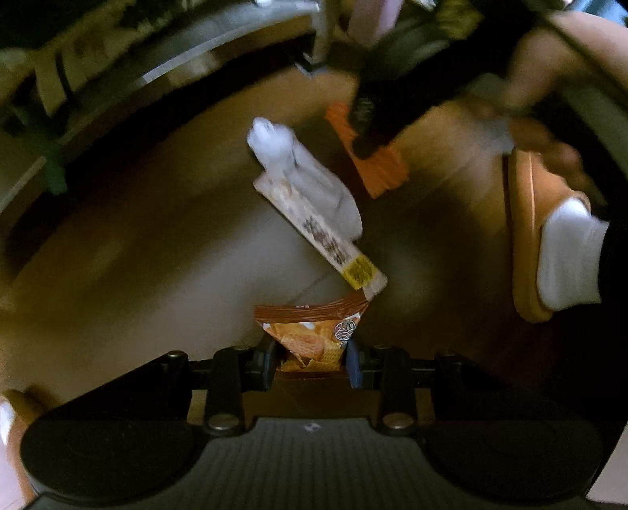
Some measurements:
- I want to know how far the orange snack packet located at (311, 330) is from the camera. Use millimetres.
- 120 mm
- Estimate the camera's range to the wrapper located at (326, 240). Use millimetres.
- 257 mm
- Quick one: depth of point (407, 215), in millimetres?
- 280 mm
- Tell me the distance from the viewpoint to the tissue located at (299, 165). Use millimetres.
- 267 mm
- Camera distance of point (532, 293), in millimetres?
- 254 mm
- Let me know the depth of point (198, 329). Use millimetres.
- 238 mm
